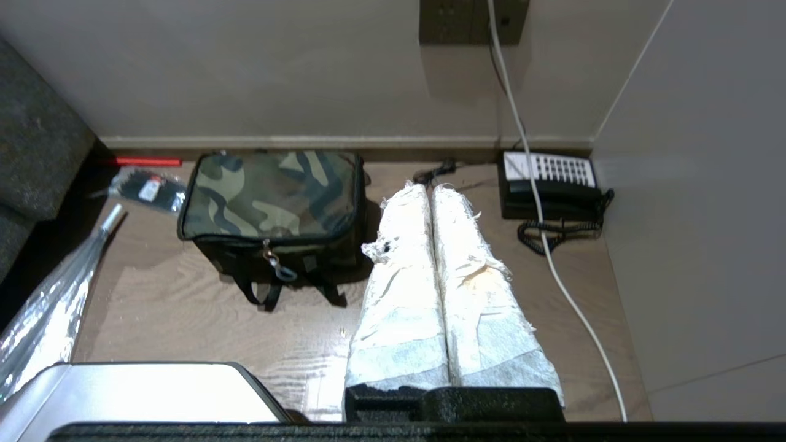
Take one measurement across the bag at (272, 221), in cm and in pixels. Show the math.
Real size ≈ 31.4 cm
Edge pixels: (272, 151), (272, 309)
Size in the image = 309 - 151 = 158 px
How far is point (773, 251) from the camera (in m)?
0.446
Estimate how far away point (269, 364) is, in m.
0.743
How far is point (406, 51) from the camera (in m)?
0.719
